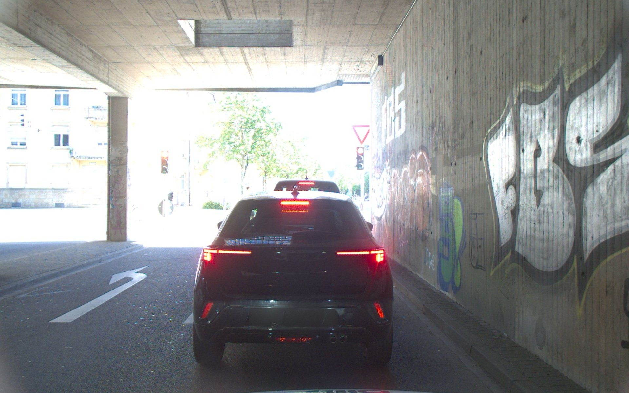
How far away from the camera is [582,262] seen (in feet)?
13.5

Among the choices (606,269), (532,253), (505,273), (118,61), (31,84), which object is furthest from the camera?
(31,84)

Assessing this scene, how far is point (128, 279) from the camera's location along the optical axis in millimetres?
9296

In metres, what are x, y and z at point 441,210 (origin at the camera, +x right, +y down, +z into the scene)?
(1.89, 0.25, 8.19)

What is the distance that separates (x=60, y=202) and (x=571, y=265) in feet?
162

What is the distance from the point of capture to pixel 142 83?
53.4 ft

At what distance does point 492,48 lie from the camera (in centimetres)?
607

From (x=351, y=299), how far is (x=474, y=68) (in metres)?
3.75

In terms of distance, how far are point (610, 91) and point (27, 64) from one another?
572 inches

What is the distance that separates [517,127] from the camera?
5388mm

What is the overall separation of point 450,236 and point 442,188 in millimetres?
795

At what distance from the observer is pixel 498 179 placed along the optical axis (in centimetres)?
590

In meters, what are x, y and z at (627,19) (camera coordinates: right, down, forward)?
(2.09, -1.12, 3.59)

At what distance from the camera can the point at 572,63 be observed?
14.1 ft

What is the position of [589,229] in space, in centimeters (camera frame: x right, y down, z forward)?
(205, 26, 401)

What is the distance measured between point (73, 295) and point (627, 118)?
7398 millimetres

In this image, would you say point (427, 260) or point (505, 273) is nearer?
point (505, 273)

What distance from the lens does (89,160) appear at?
154 ft

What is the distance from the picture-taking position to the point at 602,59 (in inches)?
153

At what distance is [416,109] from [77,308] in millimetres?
6490

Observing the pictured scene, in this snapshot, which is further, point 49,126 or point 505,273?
point 49,126

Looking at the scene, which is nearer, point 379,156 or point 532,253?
point 532,253

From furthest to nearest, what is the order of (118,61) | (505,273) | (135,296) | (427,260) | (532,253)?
(118,61) → (427,260) → (135,296) → (505,273) → (532,253)
